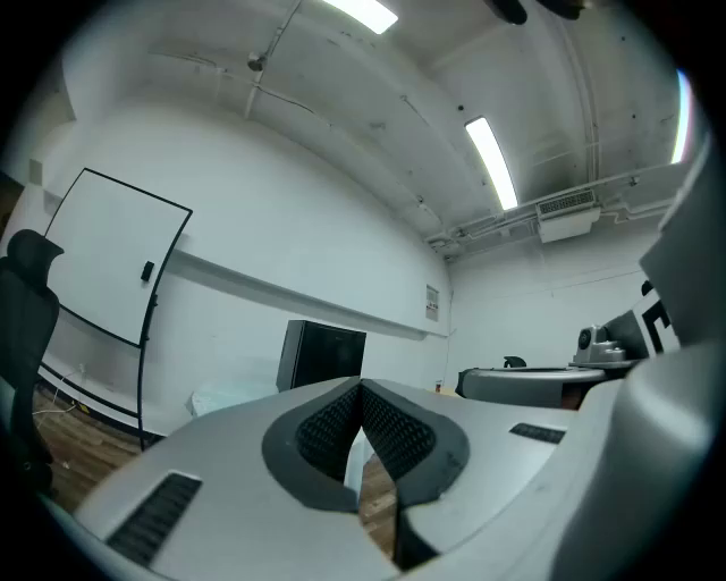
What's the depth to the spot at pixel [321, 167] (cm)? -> 165.7 centimetres.
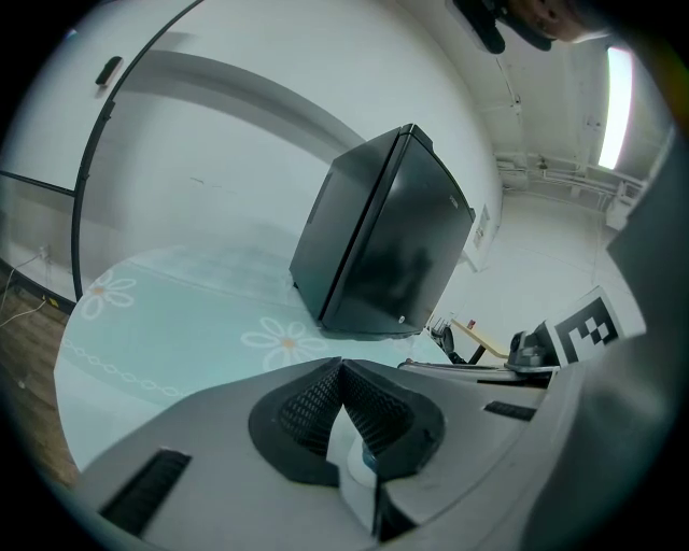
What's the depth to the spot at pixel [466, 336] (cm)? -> 211.9 centimetres.
